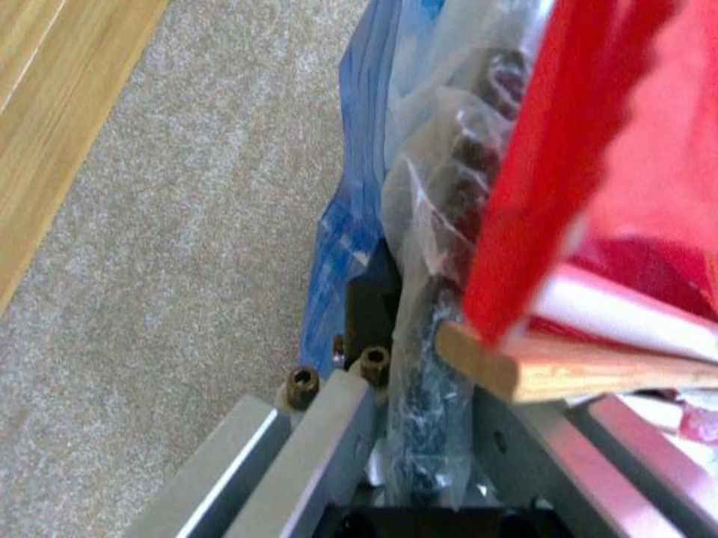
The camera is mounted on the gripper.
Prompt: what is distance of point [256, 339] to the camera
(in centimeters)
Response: 36 centimeters

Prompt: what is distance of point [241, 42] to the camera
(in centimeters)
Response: 39 centimeters

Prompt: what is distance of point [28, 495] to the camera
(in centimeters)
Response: 33 centimeters

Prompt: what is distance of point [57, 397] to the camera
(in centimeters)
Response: 34 centimeters

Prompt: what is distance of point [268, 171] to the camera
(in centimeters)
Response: 38 centimeters

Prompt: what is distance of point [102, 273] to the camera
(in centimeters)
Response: 35 centimeters

